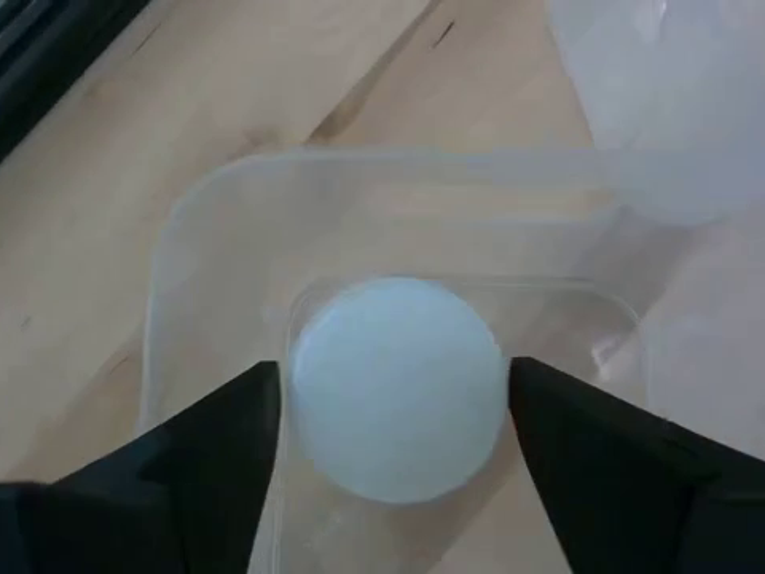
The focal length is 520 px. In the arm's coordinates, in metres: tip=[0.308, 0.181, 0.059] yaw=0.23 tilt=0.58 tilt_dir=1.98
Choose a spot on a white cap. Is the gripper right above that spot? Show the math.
White cap: at (397, 388)
Going straight down, the gripper lands at: (392, 382)
Error right in the image ~ 0.002 m
Error up in the image ~ -0.001 m
Image right, in the arm's axes = (cos(yaw), sin(yaw)) = (cos(0.23), sin(0.23)) = (0.974, 0.228)
Image up, in the arm's axes = (-sin(yaw), cos(yaw)) = (-0.228, 0.974)
Move = error right * image right + error up * image up = 0.002 * (0.974, 0.228) + (-0.001) * (-0.228, 0.974) = (0.002, -0.001) m
Goal = tip + move = (0.308, 0.181) + (0.002, -0.001) = (0.310, 0.180) m
Distance to move = sqrt(0.002**2 + (-0.001)**2) = 0.002 m
Lined up (within 0.02 m)? 0.002 < 0.02, so yes
